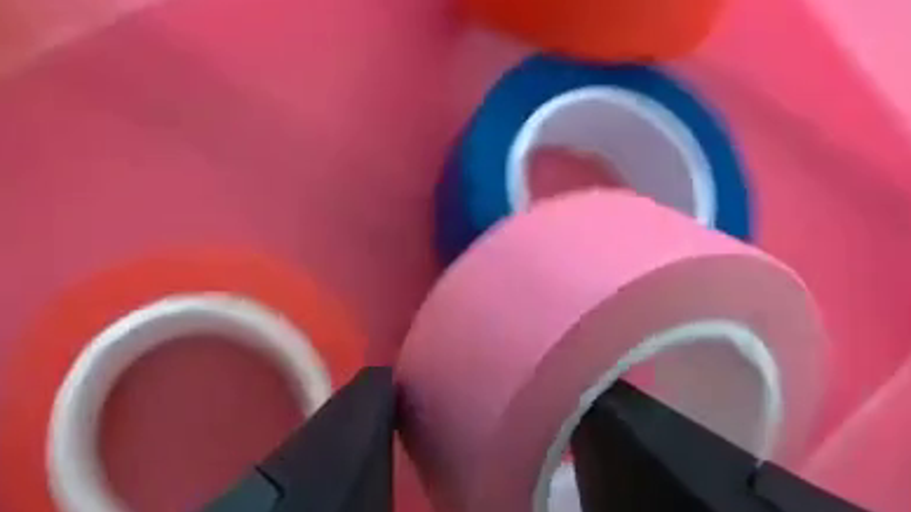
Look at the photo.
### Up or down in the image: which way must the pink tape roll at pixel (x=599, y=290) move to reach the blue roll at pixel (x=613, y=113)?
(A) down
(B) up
B

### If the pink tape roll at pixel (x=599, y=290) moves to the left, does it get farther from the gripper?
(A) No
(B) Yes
A

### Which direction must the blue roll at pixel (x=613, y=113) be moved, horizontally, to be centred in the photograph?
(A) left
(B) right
A

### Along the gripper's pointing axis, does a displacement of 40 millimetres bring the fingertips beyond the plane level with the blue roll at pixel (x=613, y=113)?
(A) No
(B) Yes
A

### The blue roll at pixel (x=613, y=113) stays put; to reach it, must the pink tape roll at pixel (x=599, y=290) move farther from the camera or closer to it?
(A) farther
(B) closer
A

